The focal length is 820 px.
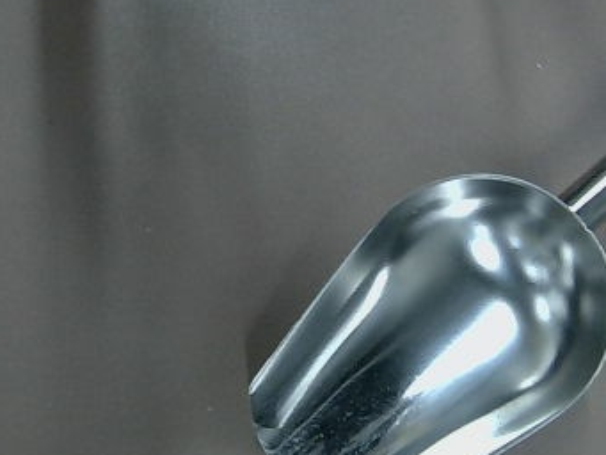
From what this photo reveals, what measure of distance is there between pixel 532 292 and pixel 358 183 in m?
0.09

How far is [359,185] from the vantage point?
349mm

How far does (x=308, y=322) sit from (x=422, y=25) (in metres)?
0.14

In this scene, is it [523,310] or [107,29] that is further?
[107,29]

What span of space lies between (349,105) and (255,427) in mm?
141

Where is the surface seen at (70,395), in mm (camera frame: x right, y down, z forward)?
(-93, 67, 328)

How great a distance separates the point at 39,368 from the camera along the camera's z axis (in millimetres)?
329

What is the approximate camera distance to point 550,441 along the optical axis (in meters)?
0.33

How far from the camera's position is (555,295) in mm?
310

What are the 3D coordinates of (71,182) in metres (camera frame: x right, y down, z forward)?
(-0.097, -0.019, 0.343)

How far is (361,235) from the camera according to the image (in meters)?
0.35

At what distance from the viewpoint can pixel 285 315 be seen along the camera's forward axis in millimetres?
339

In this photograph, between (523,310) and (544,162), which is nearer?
(523,310)

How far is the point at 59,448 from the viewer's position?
324 mm

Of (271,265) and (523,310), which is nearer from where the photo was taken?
(523,310)

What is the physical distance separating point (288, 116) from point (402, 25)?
0.07 metres

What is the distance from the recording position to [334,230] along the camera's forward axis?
0.35 m

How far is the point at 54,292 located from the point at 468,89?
0.641ft

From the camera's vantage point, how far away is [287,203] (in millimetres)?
346

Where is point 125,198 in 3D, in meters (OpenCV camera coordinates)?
(-0.074, -0.012, 0.343)
